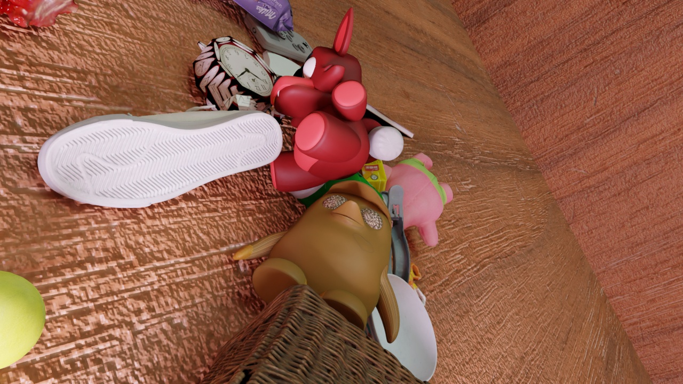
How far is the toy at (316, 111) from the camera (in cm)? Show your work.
Opposite edges: (351, 8), (280, 190)
Actual size across the view ≈ 24.4 cm
Size in the image = √((351 − 280)² + (190 − 8)²) = 195 px
Focal length ≈ 490 px
Distance from the camera = focal length × actual size / size in the image = 490 × 24.4 / 195 = 61.3 cm
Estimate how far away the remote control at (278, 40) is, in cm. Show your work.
Opposite edges: (245, 24), (312, 50)
Actual size across the view ≈ 12.7 cm
Size in the image = √((312 − 245)² + (50 − 24)²) = 72 px
Distance from the camera = focal length × actual size / size in the image = 490 × 12.7 / 72 = 86.4 cm
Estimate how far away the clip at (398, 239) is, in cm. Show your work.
Opposite edges: (393, 186), (400, 278)
Actual size across the view ≈ 13.8 cm
Size in the image = √((400 − 393)² + (278 − 186)²) = 92 px
Distance from the camera = focal length × actual size / size in the image = 490 × 13.8 / 92 = 73.5 cm
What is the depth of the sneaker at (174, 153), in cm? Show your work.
Opposite edges: (37, 163), (278, 155)
Actual size across the view ≈ 25.2 cm
Size in the image = √((278 − 37)² + (163 − 155)²) = 241 px
Distance from the camera = focal length × actual size / size in the image = 490 × 25.2 / 241 = 51.2 cm
